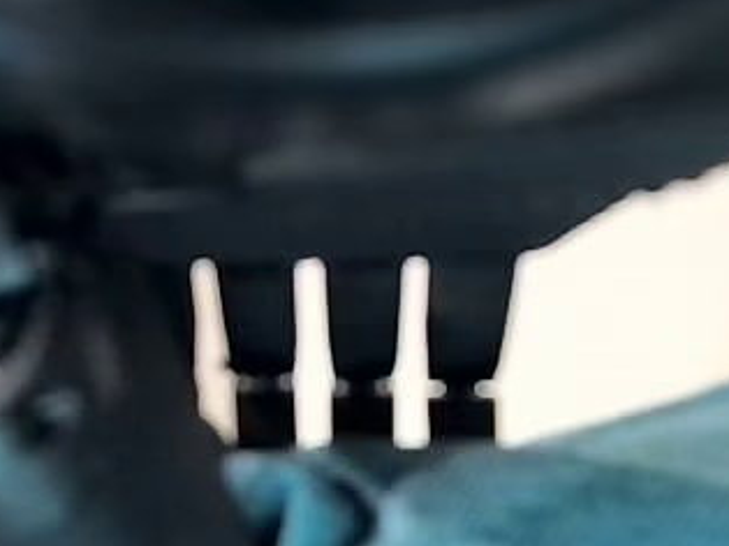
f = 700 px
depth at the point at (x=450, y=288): 0.120 meters
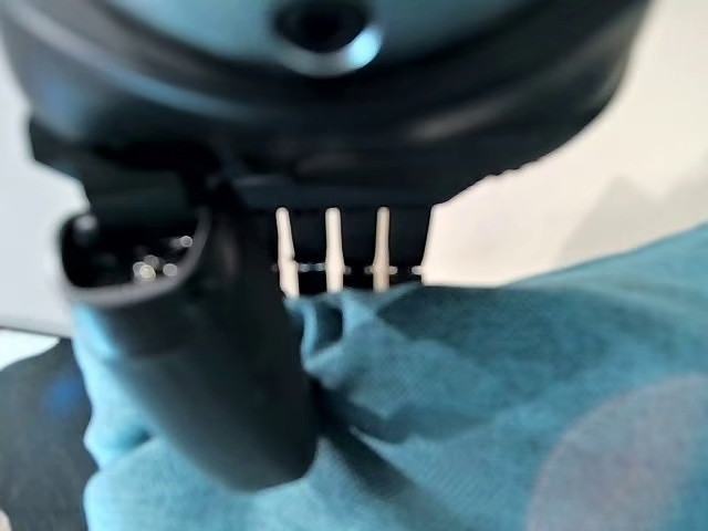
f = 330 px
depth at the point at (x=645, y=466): 0.097 meters
